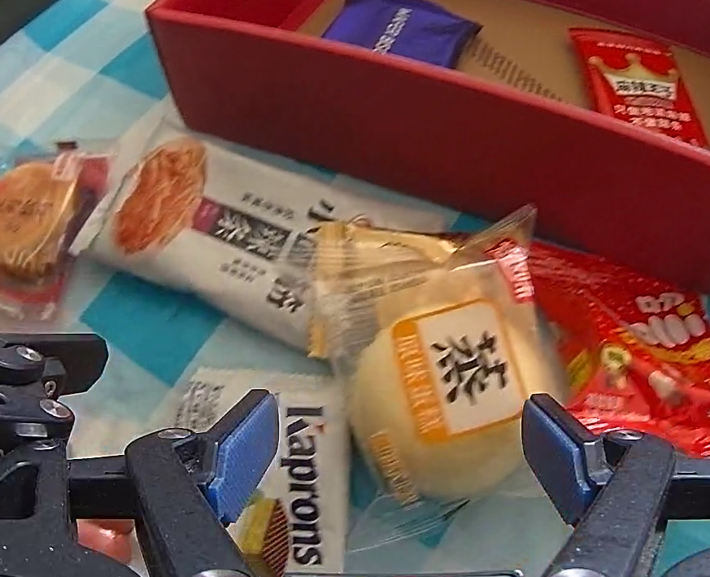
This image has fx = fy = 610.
Do you see a round biscuit pack anywhere?
Answer:
yes
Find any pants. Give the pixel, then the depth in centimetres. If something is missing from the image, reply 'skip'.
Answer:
skip
Point to a red bag. If something is missing from the image, reply 'skip'.
Answer:
column 640, row 351
Which one's nearer, the red packet located at column 645, row 91 or the surface at column 543, row 436? If something is missing from the image, reply 'skip'.
Answer:
the surface at column 543, row 436
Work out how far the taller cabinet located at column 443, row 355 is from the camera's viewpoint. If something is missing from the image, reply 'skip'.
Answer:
skip
Could you estimate how far the steamed cake pack is from the camera? If something is missing from the image, reply 'skip'.
Answer:
16.3 centimetres
